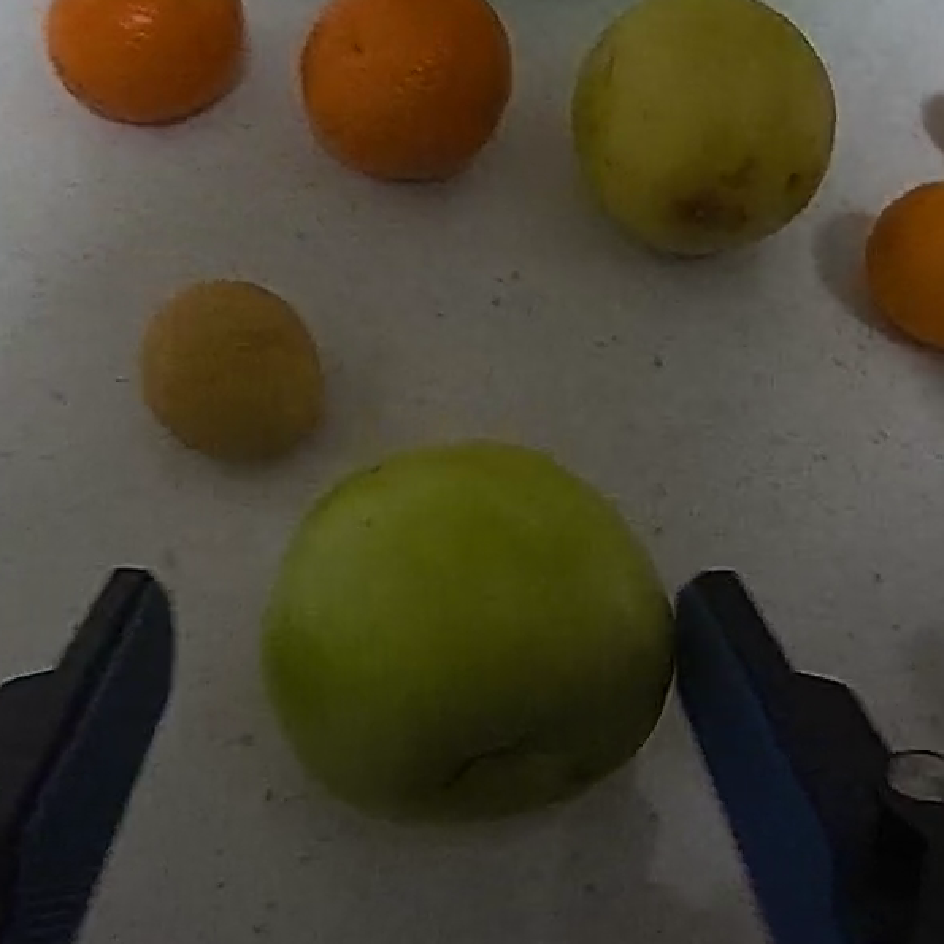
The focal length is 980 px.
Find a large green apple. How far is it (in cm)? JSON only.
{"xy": [464, 616], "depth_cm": 9.9}
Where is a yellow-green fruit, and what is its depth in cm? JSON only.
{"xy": [702, 100], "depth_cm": 15.5}
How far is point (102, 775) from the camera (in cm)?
8.5
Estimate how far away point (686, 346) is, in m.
0.175
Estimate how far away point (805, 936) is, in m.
0.066
